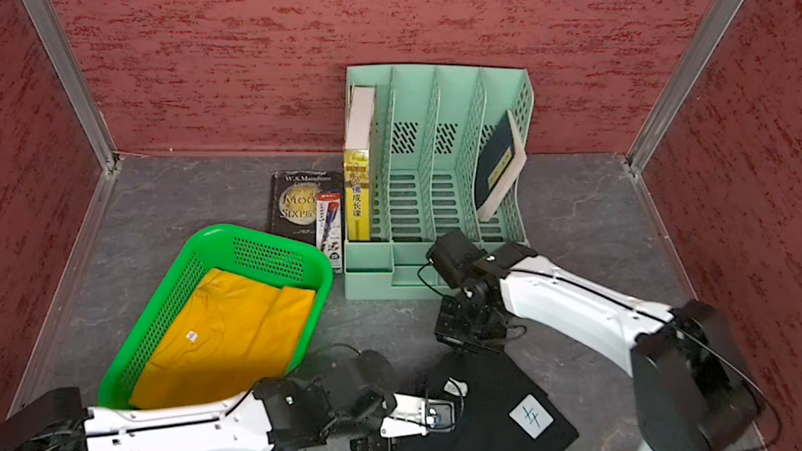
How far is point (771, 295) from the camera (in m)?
0.891
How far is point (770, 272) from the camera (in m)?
0.887
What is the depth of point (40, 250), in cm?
101.9
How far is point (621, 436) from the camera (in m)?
0.861
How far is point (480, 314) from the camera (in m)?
0.736
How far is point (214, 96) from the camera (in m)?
1.151
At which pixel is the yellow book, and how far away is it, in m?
(357, 146), 0.871 m
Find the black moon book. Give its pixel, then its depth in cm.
(294, 192), 114.0 cm
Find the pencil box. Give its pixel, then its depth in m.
(329, 207), 1.093 m
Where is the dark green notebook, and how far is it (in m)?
(498, 163), 1.042 m
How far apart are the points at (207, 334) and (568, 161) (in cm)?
84.9
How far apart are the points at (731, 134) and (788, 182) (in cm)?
15.9
